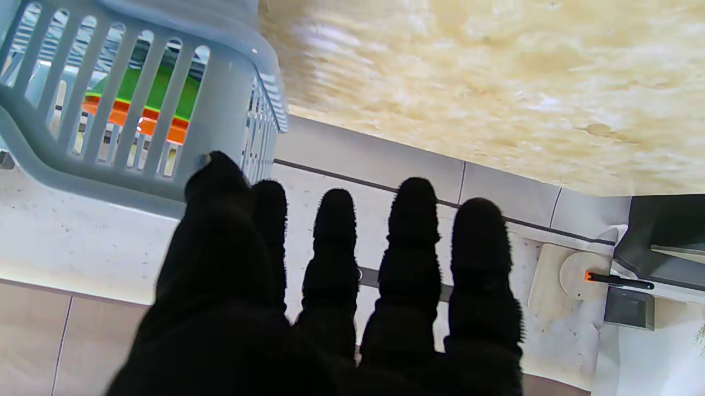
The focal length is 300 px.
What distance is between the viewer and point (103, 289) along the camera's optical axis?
0.576 meters

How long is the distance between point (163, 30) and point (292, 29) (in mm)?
124

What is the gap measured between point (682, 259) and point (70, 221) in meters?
1.844

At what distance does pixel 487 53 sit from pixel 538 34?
0.133ft

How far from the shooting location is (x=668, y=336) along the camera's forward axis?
106.1cm

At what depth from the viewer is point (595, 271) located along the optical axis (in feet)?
2.122

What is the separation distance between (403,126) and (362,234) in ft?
0.748

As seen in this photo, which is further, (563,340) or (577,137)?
(563,340)

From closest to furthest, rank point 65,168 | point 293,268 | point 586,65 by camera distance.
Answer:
point 65,168 < point 586,65 < point 293,268

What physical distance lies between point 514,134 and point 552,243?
0.391 m

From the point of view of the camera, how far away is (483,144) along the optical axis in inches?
18.24

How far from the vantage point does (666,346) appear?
106.0 cm

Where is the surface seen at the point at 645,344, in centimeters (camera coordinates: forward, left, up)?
(105.9, -111.8, -50.3)

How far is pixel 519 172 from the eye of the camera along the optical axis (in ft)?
1.837

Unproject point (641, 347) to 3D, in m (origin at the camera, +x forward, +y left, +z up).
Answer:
(1.059, -1.103, -0.514)

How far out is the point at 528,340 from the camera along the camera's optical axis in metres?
0.649

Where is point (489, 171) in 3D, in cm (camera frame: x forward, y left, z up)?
(62.8, -32.4, 7.0)

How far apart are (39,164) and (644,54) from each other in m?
0.419

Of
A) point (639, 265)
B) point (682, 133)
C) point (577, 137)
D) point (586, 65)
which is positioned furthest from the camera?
point (639, 265)

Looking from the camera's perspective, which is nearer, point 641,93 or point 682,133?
point 641,93

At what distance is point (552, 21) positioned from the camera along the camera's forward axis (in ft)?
0.668

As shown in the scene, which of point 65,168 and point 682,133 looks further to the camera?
point 682,133

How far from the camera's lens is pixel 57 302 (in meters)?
0.568
